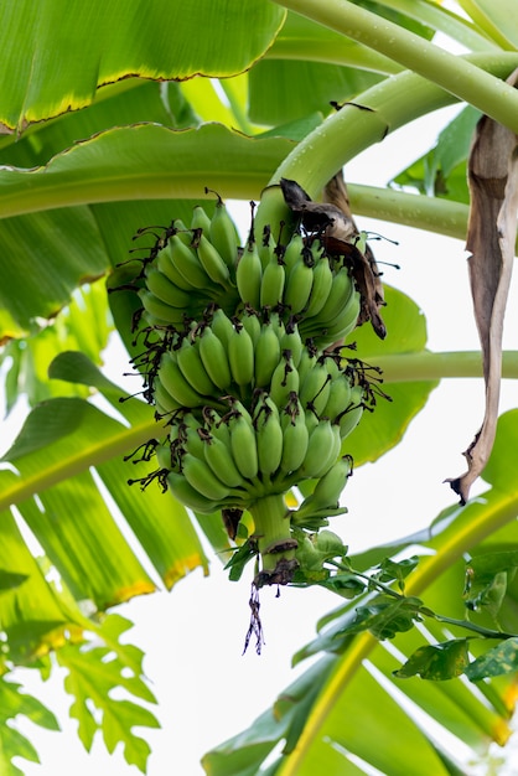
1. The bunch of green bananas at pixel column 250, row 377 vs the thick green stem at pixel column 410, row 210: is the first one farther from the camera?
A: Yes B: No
B
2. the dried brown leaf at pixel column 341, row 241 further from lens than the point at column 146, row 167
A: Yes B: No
B
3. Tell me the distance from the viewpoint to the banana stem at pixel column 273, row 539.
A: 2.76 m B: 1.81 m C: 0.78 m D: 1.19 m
B
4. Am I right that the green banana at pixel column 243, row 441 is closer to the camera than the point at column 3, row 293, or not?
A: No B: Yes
B
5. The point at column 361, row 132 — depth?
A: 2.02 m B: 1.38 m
A
